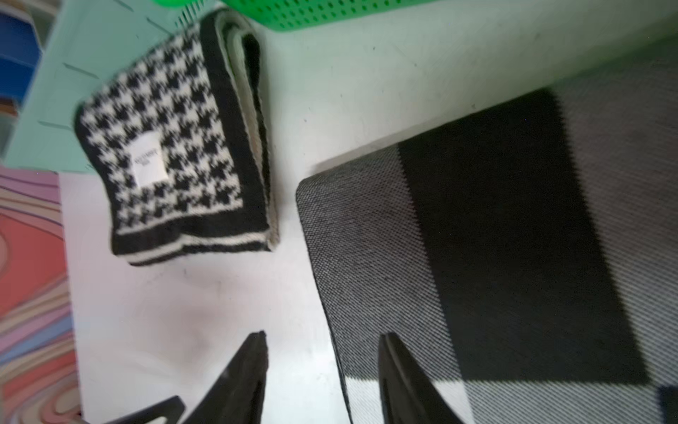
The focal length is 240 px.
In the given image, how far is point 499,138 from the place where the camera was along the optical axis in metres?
0.122

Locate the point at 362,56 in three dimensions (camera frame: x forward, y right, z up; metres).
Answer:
(0.179, 0.024, 0.109)

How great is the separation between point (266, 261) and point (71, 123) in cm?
27.8

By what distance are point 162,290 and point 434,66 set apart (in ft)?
1.178

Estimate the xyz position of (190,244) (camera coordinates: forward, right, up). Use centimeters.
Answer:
(20.1, -11.8, -2.6)

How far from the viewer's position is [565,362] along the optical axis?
0.110 meters

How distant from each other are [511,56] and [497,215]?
0.304 feet

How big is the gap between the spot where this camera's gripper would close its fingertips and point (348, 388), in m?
0.091

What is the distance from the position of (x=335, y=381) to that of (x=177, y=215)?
0.187 m

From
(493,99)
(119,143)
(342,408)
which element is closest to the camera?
(493,99)

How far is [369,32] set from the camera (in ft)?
0.577

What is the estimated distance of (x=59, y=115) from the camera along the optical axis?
26.0cm

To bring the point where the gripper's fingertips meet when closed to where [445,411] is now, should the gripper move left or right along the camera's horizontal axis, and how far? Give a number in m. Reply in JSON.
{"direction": "right", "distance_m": 0.028}

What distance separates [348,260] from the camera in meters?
0.155

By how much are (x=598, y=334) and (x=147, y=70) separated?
0.338m

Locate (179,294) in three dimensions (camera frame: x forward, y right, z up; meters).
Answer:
(0.279, -0.177, -0.091)

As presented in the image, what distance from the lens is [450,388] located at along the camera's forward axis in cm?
13.1

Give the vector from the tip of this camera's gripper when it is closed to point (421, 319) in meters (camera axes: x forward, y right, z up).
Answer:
(0.041, 0.052, -0.007)

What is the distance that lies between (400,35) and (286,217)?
15.6 cm

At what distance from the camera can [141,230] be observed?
22.3 centimetres

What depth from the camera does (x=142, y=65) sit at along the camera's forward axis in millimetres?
208

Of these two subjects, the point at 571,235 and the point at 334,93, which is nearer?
the point at 571,235

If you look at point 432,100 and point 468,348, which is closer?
point 468,348

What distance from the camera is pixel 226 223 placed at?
18.7 cm

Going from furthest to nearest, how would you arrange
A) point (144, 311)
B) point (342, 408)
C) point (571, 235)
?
point (144, 311) > point (342, 408) > point (571, 235)

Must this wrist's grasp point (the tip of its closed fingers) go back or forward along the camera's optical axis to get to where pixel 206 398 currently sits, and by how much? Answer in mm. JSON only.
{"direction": "back", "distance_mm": 32}

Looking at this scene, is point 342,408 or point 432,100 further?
point 342,408
